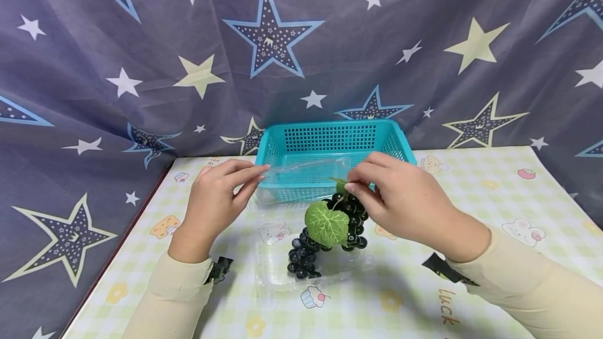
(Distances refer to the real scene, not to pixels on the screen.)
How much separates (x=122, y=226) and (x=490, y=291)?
0.701m

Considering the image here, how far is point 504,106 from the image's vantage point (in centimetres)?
64.0

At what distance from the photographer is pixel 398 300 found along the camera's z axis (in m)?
0.446

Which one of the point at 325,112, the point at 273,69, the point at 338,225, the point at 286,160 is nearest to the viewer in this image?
the point at 338,225

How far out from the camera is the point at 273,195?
2.024ft

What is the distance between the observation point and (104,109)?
0.525 metres

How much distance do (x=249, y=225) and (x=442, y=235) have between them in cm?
41.4

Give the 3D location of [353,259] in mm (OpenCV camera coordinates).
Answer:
(104, 200, 515)

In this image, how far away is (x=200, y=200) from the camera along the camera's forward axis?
373 mm

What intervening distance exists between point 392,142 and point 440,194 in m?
0.408

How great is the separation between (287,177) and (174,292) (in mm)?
402

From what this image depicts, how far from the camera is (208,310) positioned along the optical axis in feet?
1.501

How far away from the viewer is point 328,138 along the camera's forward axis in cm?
75.1

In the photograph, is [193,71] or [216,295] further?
[193,71]

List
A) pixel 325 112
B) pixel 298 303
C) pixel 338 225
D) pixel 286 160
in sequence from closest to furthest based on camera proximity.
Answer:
pixel 338 225 → pixel 298 303 → pixel 325 112 → pixel 286 160

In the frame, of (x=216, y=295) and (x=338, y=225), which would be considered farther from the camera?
(x=216, y=295)

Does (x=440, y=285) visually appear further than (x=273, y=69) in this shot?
No

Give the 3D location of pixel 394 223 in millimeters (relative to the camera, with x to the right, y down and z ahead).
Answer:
(106, 69, 295)

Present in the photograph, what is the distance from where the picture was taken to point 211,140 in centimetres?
76.0

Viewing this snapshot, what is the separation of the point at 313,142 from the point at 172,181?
0.416 m

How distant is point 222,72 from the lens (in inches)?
23.42

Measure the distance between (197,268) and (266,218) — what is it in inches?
10.12

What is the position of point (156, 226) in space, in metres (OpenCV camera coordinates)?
(-0.347, 0.152, 0.614)
